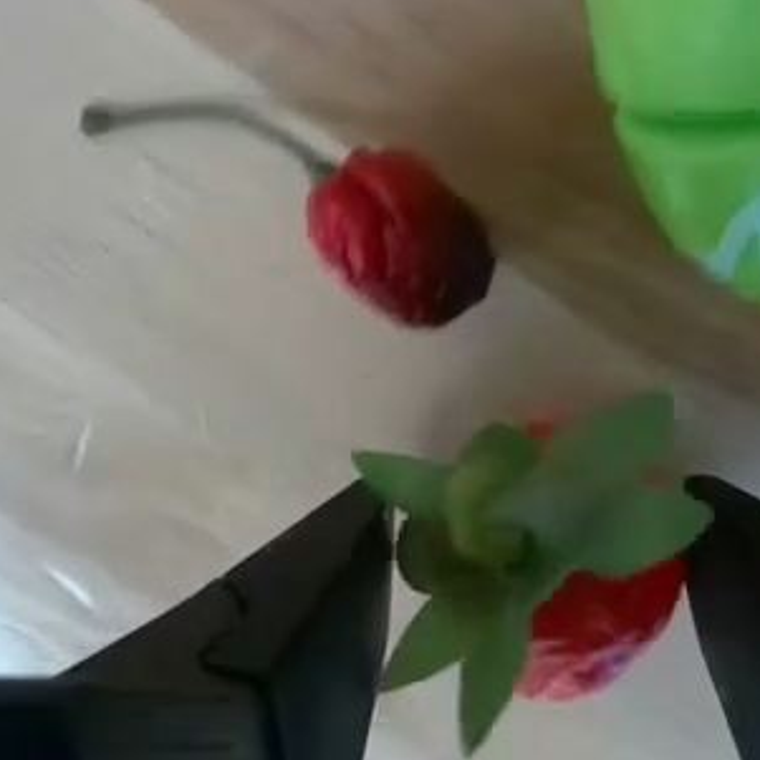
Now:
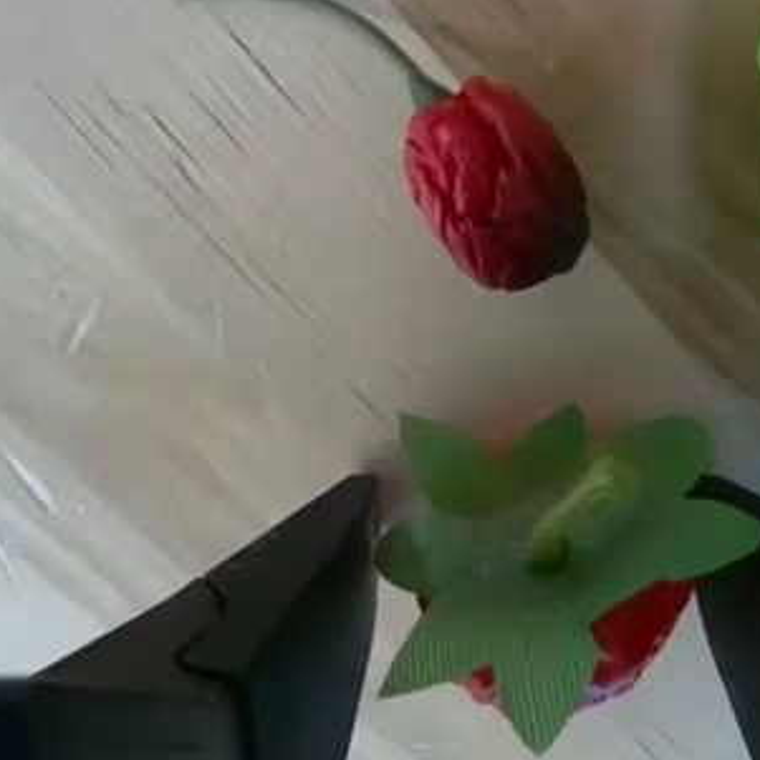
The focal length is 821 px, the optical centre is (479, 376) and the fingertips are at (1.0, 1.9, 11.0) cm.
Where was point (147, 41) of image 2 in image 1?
[80, 182]
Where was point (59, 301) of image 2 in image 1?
[58, 423]
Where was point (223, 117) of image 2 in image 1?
[158, 230]
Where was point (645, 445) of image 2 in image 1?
[585, 440]
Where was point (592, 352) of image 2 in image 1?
[533, 363]
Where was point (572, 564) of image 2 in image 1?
[532, 562]
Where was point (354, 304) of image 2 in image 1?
[309, 366]
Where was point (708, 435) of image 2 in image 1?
[656, 418]
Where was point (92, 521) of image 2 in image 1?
[131, 612]
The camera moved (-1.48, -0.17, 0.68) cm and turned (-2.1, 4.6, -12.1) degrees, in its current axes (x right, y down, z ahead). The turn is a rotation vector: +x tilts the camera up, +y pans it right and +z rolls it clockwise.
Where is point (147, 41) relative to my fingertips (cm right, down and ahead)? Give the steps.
Same point in image 1: (80, 182)
Lens distortion: small
Without the rotation = (80, 182) rotated by (2.1, -4.6, 12.1) degrees = (47, 50)
Parallax in x = 47 − 147 = -100 px
Pixels from centre = 47 − 479 = -432 px
Depth = (focal length × move right − pixels from centre × move ahead) / parallax = (821 × (-1.48) − (-432) × 0.68) / (-100) = (-1215.08 − (-293.76)) / (-100) = -921.32 / (-100) = 9.2 cm
Right of the camera = (x − centre x) × depth / focal length = (147 − 479) × 9.2 / 821 = -3.7 cm
Down from the camera = (y − centre y) × depth / focal length = (41 − 376) × 9.2 / 821 = -3.8 cm
From the fingertips = (right, down, depth) − fingertips = (-3.7, -3.8, 9.2) − (1.0, 1.9, 11.0) = (-4.7, -5.7, -1.8) cm
If I closed now, would that point be between the fingertips? no
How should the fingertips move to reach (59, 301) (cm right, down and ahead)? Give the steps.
Same point in image 1: (58, 423)
Lens distortion: small
Without the rotation = (58, 423) rotated by (2.1, -4.6, 12.1) degrees = (-26, 294)
Parallax in x = -26 − 59 = -85 px
Pixels from centre = -26 − 479 = -505 px
Depth = (focal length × move right − pixels from centre × move ahead) / parallax = (821 × (-1.48) − (-505) × 0.68) / (-85) = (-1215.08 − (-343.4)) / (-85) = -871.68 / (-85) = 10.3 cm
Right of the camera = (x − centre x) × depth / focal length = (59 − 479) × 10.3 / 821 = -5.3 cm
Down from the camera = (y − centre y) × depth / focal length = (301 − 376) × 10.3 / 821 = -0.9 cm
From the fingertips = (right, down, depth) − fingertips = (-5.3, -0.9, 10.3) − (1.0, 1.9, 11.0) = (-6.3, -2.8, -0.7) cm
If I closed now, would that point be between the fingertips? no
